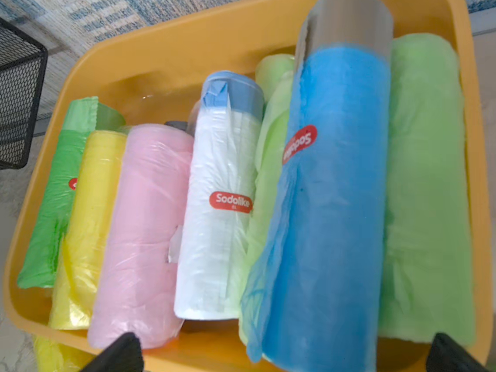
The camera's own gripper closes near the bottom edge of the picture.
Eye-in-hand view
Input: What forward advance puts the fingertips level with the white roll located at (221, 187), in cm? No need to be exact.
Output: roughly 10 centimetres
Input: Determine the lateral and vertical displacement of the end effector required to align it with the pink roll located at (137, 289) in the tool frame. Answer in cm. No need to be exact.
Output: 9 centimetres to the left, 4 centimetres down
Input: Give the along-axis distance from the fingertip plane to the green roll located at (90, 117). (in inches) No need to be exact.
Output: roughly 7 inches
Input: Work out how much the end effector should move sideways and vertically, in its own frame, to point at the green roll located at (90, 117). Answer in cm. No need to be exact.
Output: 16 centimetres to the left, 3 centimetres up
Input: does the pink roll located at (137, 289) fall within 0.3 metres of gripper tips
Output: yes
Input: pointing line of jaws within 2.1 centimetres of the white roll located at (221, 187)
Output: no
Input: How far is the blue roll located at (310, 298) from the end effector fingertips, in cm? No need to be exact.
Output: roughly 2 centimetres
